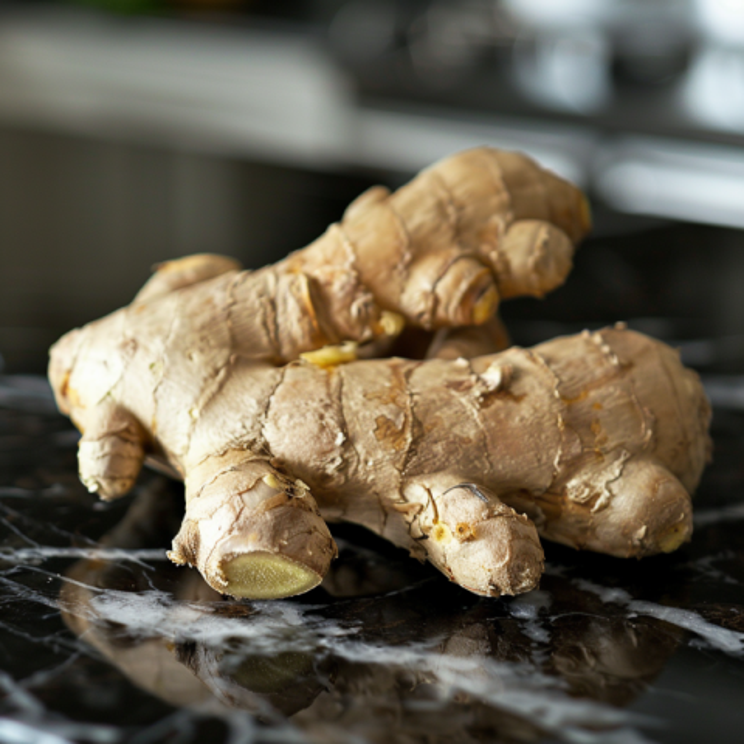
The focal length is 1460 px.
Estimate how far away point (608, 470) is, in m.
0.288
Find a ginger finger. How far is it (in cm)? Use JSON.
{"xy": [434, 237], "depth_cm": 30.7}
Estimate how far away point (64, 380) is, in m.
0.306
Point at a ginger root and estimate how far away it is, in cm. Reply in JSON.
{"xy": [389, 414], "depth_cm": 28.5}
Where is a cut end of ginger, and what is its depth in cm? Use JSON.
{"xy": [267, 577], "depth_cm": 26.5}
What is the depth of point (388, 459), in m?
0.282
